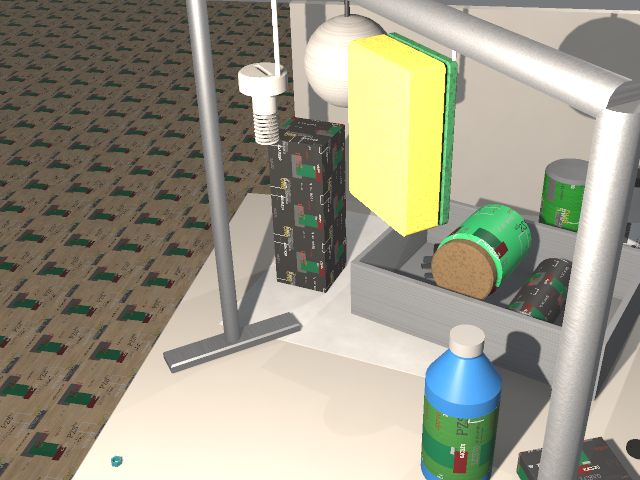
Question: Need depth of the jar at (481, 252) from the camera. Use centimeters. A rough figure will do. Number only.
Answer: 89

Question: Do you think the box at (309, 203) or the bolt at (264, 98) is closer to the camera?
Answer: bolt

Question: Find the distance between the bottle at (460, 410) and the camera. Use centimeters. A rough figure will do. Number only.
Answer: 69

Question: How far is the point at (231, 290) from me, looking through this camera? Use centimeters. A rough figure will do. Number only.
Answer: 89

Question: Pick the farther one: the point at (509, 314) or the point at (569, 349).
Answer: point at (509, 314)

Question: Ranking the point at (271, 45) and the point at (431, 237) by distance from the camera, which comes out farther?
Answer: point at (271, 45)

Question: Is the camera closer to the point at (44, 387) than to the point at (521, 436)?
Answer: nope

